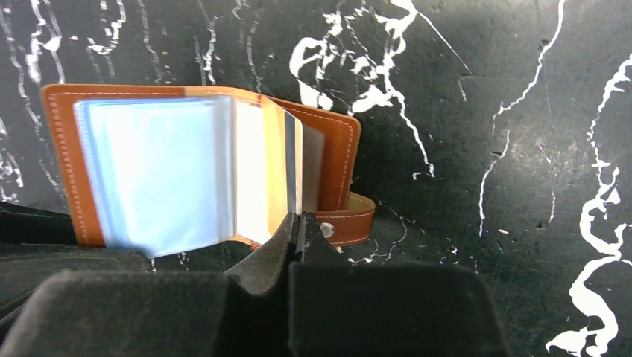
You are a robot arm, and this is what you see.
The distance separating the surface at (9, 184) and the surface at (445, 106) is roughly 40.0 cm.
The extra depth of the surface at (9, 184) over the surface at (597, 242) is 17.2 cm.
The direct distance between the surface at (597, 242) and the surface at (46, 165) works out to 38.7 cm.
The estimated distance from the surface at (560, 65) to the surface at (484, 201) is 6.4 cm.
